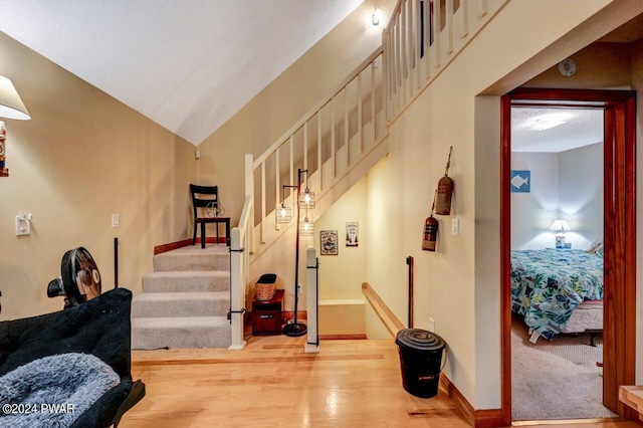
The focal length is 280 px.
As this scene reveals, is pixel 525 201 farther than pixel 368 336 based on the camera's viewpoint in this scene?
Yes

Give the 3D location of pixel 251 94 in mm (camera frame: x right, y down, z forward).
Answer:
(-1117, -1905, 4414)

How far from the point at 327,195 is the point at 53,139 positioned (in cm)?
247

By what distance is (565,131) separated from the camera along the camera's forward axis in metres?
3.64

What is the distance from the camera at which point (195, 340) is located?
102 inches

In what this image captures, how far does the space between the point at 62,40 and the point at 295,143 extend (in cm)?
285

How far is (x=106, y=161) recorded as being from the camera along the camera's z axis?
2.64 meters

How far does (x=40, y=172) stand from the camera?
2.01 m

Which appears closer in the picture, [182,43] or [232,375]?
[232,375]

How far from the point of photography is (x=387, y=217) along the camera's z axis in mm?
3473

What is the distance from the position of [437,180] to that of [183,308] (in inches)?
106

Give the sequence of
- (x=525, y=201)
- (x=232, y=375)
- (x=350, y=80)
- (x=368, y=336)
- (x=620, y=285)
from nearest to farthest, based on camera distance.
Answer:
(x=620, y=285)
(x=232, y=375)
(x=350, y=80)
(x=368, y=336)
(x=525, y=201)

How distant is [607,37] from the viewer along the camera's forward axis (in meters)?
1.71

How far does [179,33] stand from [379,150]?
2.37 metres

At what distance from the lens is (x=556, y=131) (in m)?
3.63

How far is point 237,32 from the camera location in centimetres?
305

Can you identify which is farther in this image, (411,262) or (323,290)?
(323,290)

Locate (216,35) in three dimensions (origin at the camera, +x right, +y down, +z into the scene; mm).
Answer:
(-1088, -1847, 2857)

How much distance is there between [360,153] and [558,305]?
259 cm

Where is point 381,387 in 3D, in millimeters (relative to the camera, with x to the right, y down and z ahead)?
(444, 1287, 2049)

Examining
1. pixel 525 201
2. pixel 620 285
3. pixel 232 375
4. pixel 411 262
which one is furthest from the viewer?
pixel 525 201

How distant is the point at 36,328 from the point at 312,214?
2392 mm

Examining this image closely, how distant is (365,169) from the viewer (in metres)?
3.34
